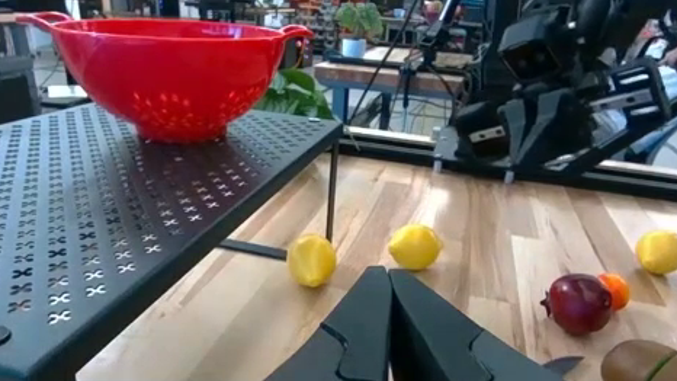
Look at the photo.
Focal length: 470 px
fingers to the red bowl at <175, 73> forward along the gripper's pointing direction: 183 millimeters
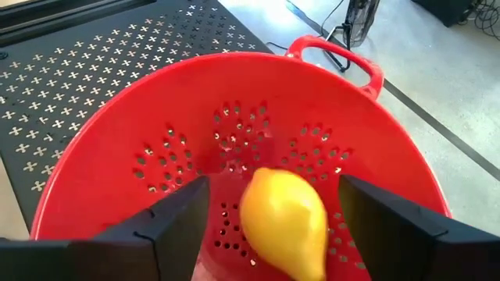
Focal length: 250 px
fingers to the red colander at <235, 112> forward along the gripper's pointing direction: 54 millimeters
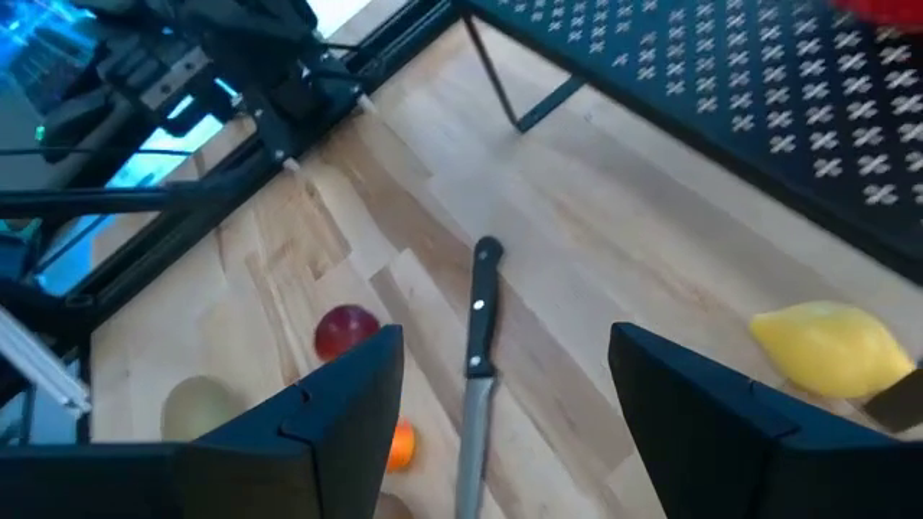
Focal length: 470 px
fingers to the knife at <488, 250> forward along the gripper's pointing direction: 230 millimeters
